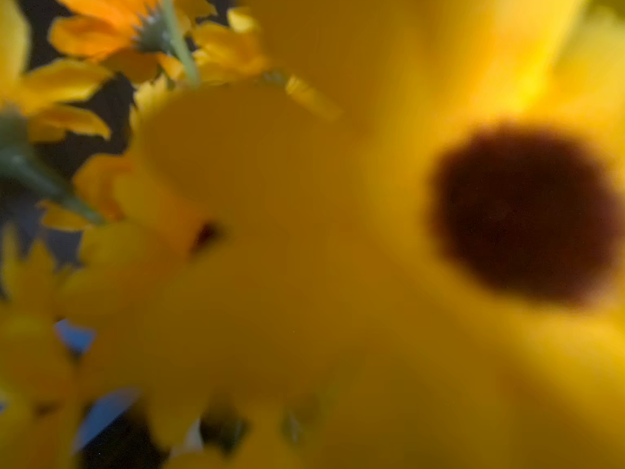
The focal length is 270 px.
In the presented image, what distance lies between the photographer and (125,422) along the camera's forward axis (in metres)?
0.074

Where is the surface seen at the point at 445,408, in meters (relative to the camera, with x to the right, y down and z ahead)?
(0.032, 0.040, 0.067)

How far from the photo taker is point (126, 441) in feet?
0.245

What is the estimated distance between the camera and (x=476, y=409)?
68mm

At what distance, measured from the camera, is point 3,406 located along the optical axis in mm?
64

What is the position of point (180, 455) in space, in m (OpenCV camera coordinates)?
(-0.030, 0.047, 0.063)

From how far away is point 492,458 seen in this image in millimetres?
62

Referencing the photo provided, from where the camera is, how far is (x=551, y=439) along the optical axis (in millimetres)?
67

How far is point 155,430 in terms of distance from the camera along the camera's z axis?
0.067m

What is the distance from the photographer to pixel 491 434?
6.5cm

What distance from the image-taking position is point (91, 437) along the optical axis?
0.072 m
